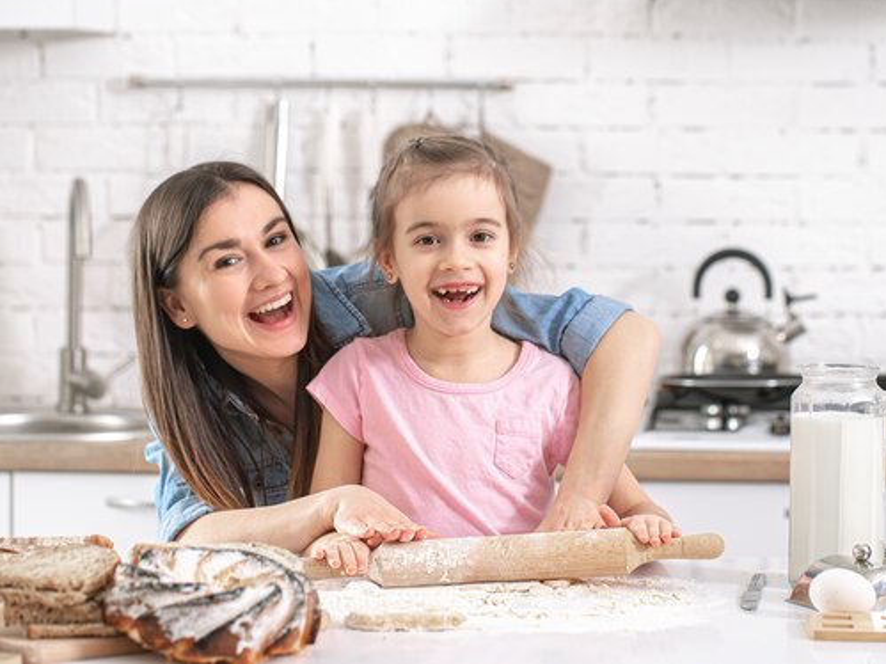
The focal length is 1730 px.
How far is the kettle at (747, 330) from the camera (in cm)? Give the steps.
Opposite edges: (691, 296), (815, 296)
Physical size ≈ 24.9 cm
Apparent size = 815 - 691 = 124 px
Depth = focal length × physical size / apparent size = 1730 × 24.9 / 124 = 347.4 cm
